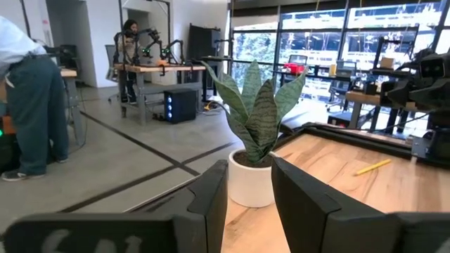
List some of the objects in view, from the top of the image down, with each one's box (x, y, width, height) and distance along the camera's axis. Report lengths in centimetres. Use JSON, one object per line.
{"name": "office chair", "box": [326, 60, 30, 52], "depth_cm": 405.2}
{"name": "red object", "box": [284, 63, 21, 11], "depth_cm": 437.0}
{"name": "wooden workbench", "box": [114, 64, 92, 62], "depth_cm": 328.6}
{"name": "wooden workbench", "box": [60, 68, 17, 10], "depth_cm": 219.8}
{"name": "black computer tower", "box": [165, 89, 32, 35], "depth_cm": 352.7}
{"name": "wooden workbench", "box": [346, 91, 72, 20], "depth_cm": 194.3}
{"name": "cardboard box", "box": [0, 116, 16, 19], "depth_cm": 196.4}
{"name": "black computer tower", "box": [0, 134, 20, 40], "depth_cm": 200.0}
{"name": "wooden workbench", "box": [222, 135, 228, 118], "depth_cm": 49.8}

